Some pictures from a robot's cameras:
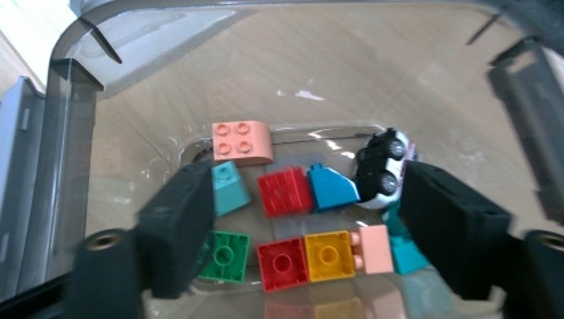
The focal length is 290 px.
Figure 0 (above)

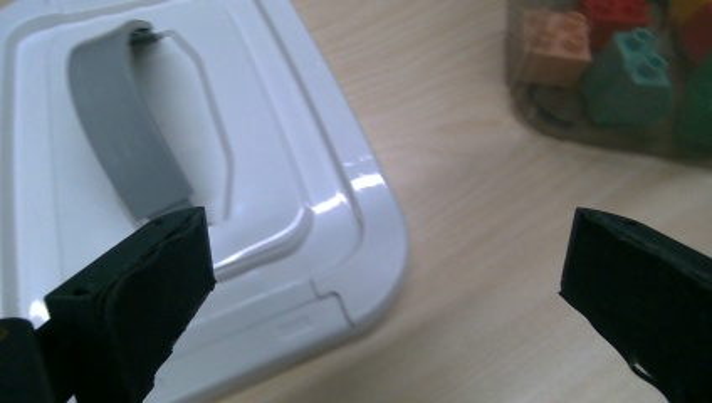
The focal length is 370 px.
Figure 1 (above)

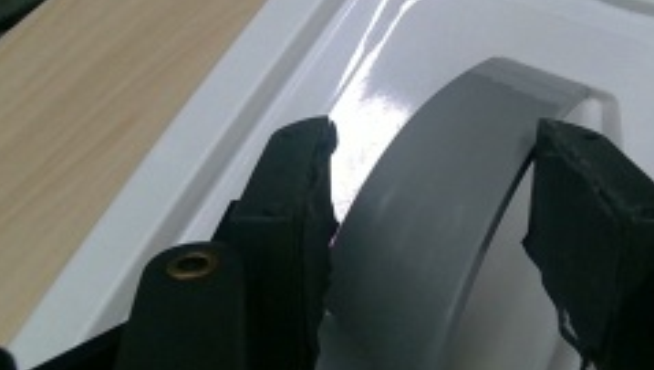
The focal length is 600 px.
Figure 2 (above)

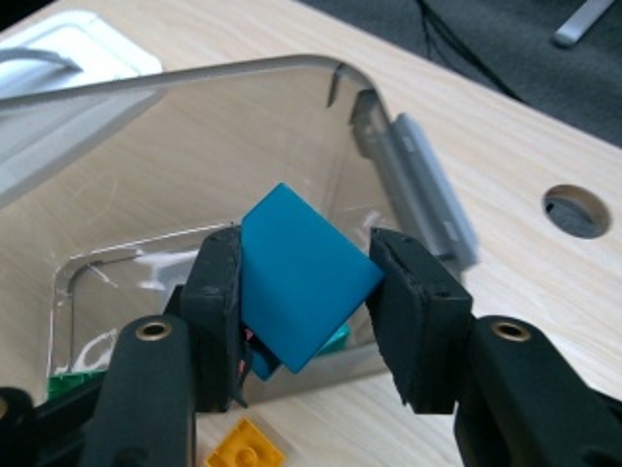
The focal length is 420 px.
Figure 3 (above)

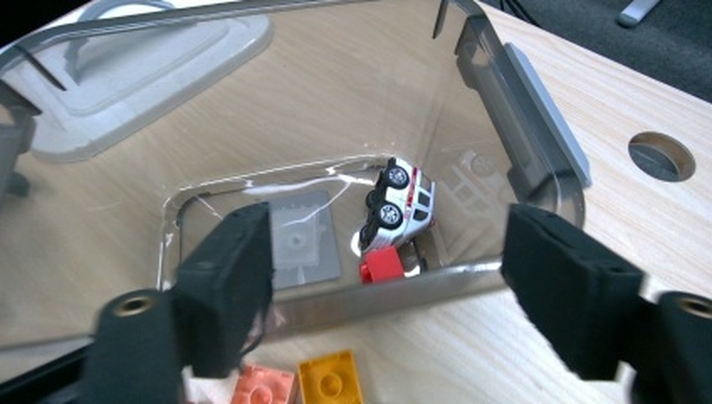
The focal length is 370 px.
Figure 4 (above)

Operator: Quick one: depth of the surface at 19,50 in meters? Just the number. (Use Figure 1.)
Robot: 0.198
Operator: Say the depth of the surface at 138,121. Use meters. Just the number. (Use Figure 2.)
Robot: 0.330
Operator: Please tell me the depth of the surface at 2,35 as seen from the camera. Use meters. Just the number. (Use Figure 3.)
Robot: 0.410
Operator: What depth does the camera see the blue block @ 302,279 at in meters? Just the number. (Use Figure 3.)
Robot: 0.092
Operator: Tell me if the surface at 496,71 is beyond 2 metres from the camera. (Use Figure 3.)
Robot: no
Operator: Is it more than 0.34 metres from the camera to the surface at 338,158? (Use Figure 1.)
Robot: no
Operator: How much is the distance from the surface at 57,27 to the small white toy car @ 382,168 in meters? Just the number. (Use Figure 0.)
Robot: 0.313
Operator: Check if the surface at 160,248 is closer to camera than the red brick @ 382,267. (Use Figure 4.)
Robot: no
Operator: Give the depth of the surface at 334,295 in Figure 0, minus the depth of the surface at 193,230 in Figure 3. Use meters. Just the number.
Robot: -0.090
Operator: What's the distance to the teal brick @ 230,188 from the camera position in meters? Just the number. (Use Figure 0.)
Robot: 0.211
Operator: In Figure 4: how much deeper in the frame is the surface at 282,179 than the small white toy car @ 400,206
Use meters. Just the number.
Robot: 0.057
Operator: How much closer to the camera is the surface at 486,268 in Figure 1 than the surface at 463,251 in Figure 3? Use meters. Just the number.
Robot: 0.026
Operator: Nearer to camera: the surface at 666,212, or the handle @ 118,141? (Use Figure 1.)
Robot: handle @ 118,141
